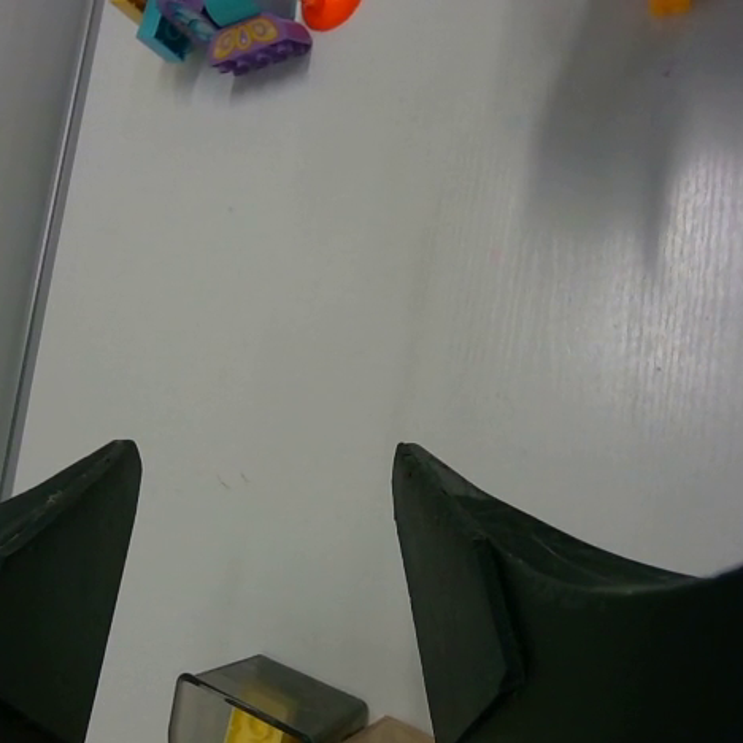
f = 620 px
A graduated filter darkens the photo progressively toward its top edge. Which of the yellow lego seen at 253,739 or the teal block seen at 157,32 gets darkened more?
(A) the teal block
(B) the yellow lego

A

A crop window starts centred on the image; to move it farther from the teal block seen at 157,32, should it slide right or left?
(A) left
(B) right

B

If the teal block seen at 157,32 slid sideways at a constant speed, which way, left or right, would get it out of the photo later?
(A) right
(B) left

A

